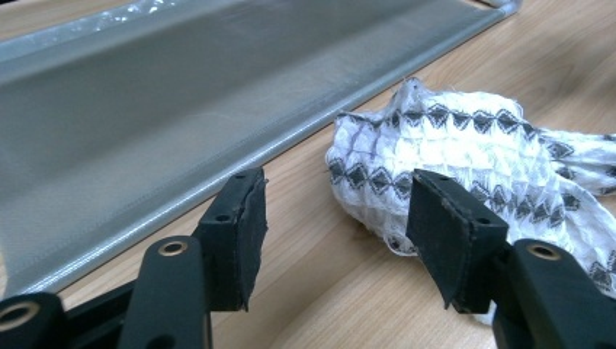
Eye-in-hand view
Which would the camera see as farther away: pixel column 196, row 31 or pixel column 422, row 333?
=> pixel column 196, row 31
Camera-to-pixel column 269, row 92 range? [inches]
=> 9.7
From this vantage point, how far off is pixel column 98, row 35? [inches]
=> 12.1
